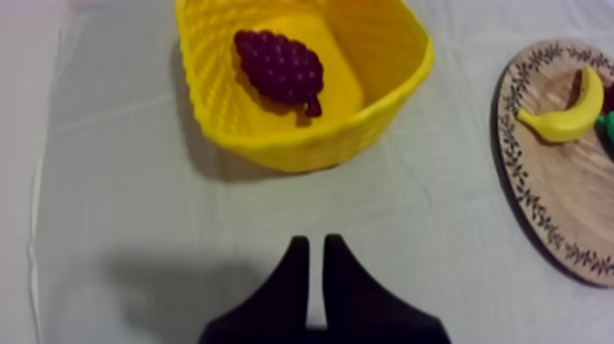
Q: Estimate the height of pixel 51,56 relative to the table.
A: 2.1 centimetres
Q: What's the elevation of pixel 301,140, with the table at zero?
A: 11.0 centimetres
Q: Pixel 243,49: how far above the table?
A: 4.4 centimetres
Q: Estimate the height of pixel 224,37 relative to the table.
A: 2.7 centimetres
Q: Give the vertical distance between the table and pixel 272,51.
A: 4.7 centimetres
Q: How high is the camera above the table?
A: 32.7 centimetres
